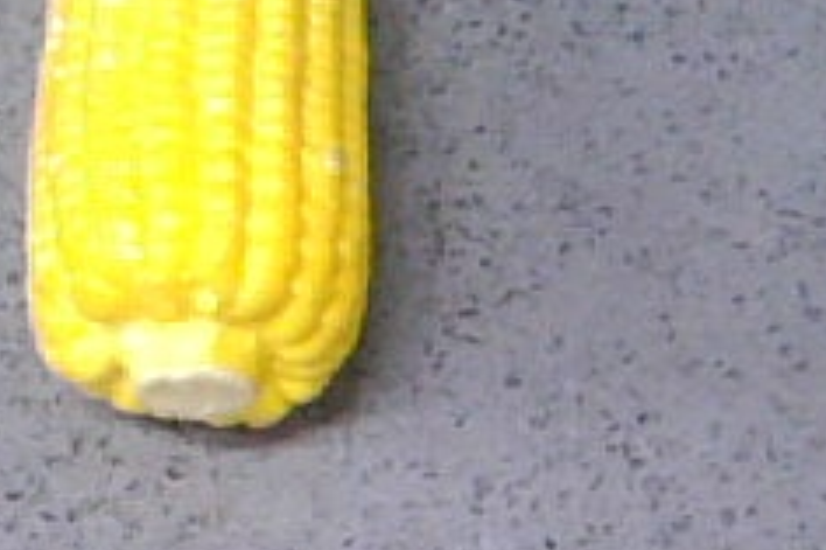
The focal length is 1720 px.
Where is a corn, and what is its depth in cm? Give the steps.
Position in the image: (197, 145)
Edge pixels: (47, 24), (362, 24)
Apparent size = 362 - 47 = 315 px
Actual size ≈ 4.8 cm
Distance from the camera = focal length × actual size / apparent size = 1720 × 4.8 / 315 = 26.2 cm
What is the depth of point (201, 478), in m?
0.27
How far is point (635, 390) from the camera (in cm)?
27.4
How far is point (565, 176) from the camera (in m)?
0.29
